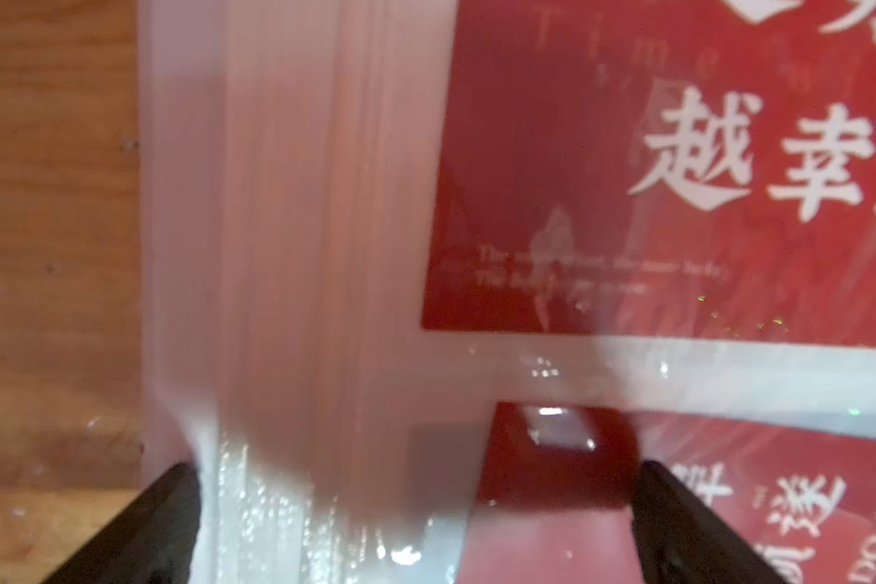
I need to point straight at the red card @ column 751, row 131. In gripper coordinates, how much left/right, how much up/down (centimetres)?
Right 6 cm / up 7 cm
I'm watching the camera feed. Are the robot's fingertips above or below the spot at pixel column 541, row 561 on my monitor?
Above
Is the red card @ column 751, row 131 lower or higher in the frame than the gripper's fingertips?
Higher
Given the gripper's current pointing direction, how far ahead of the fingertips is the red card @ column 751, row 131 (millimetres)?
20 mm
